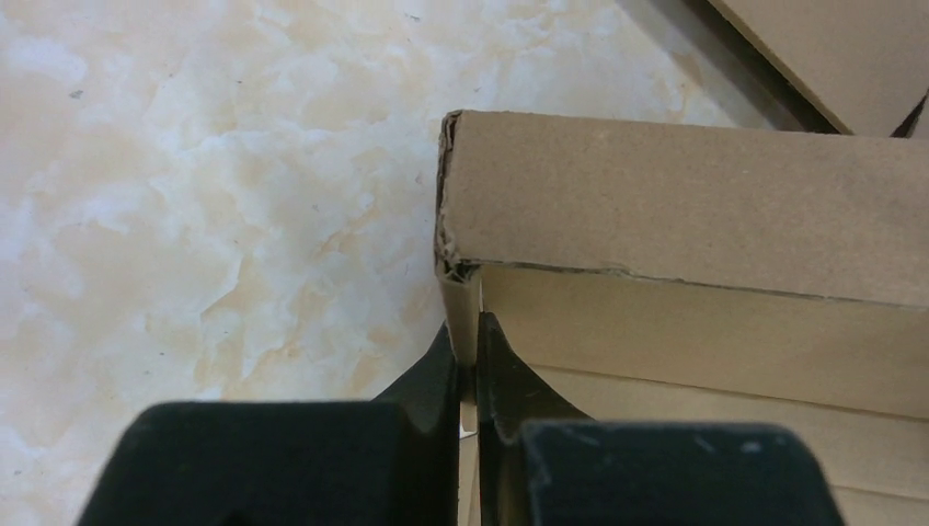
Operator: How much space is there between your fingertips and the plain brown corrugated paper box at (x=698, y=256)? [centimeters]
Robot: Roughly 8.4cm.
Operator: how far r the fingers from the cardboard at (x=846, y=48)
[centimeters]
Robot: approx 19.1cm
